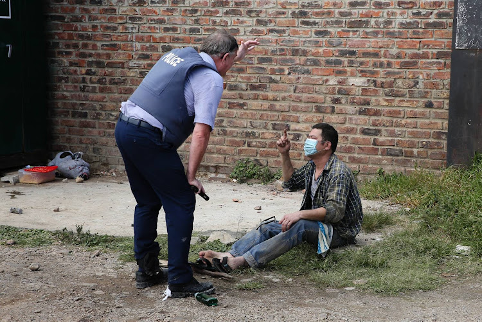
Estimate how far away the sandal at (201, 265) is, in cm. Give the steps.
Endpoints: (189, 263), (215, 268)
Actual size ≈ 19.3 cm
Apparent size = √((215 − 189)² + (268 − 263)²) = 26 px
Focal length ≈ 600 px
Distance = focal length × actual size / apparent size = 600 × 19.3 / 26 = 445.4 cm
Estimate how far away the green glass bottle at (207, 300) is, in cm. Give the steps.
Endpoints: (194, 295), (217, 304)
Actual size ≈ 15.5 cm
Apparent size = √((217 − 194)² + (304 − 295)²) = 25 px
Distance = focal length × actual size / apparent size = 600 × 15.5 / 25 = 372.0 cm
